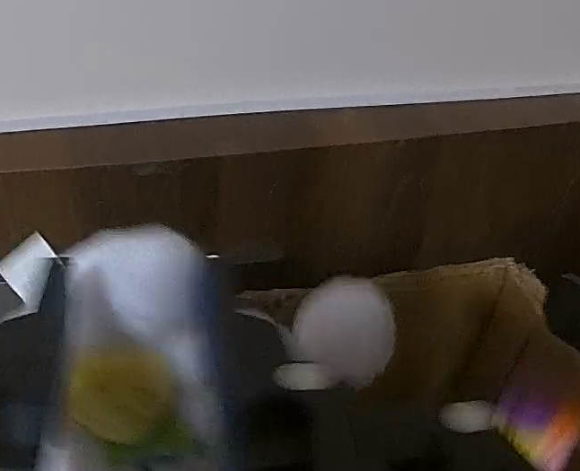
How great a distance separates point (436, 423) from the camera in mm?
86

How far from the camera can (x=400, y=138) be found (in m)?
0.303

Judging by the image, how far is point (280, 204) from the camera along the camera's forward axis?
0.989ft

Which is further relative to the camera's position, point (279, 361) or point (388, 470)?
point (279, 361)

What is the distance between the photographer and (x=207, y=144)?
278mm

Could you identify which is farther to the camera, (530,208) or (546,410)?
(530,208)

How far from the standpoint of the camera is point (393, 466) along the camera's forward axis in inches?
3.04

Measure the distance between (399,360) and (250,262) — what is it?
10.6 centimetres

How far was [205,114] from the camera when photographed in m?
0.298

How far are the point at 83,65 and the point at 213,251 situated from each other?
124 millimetres

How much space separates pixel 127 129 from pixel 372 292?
15.2cm

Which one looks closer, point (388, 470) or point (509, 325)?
point (388, 470)

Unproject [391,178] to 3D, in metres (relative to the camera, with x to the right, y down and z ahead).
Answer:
(0.059, -0.031, 0.316)

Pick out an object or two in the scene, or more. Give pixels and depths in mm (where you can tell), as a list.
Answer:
- open cardboard box (456,316): 309 mm
- white plush bunny (142,388)

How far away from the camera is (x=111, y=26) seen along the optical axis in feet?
0.840

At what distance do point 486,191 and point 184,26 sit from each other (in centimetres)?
21.8

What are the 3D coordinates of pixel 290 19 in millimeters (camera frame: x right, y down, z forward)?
(4, -116, 286)

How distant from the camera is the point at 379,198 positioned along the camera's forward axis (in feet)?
1.055
